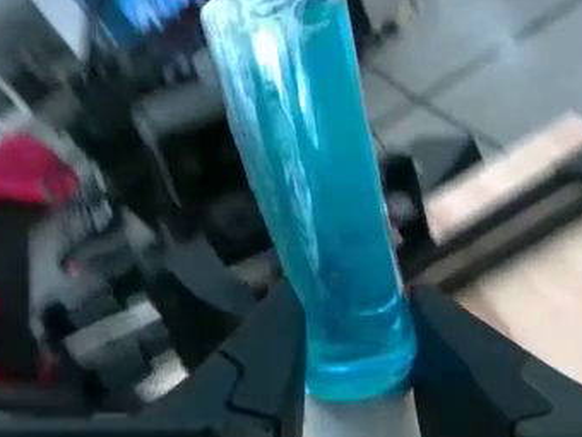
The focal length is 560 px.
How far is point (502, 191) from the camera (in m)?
0.666
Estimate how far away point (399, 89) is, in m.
3.181
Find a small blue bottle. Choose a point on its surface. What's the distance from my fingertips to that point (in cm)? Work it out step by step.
Where the fingertips would meet: at (358, 305), depth ≈ 10.9 cm
Small blue bottle: at (276, 19), depth ≈ 7.9 cm
Forward = object depth − fingertip depth = 7.9 − 10.9 = -3.0 cm
Right of the fingertips ≈ -1.5 cm
Down from the fingertips ≈ -4.6 cm
Total distance = √(forward² + right² + down²) = √((-3.0)² + (-1.5)² + (-4.6)²) = 5.7 cm
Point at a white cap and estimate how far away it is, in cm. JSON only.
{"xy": [363, 432], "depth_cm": 9.7}
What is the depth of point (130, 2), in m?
1.141
